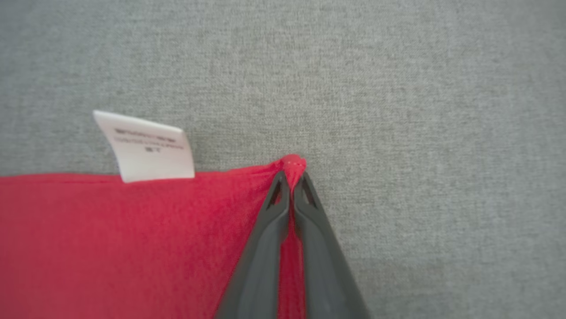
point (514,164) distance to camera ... 10.3 cm
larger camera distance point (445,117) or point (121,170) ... Point (445,117)
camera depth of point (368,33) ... 11.2 cm
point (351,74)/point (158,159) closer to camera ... Point (158,159)
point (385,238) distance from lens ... 9.3 cm
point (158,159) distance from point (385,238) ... 9.8 cm
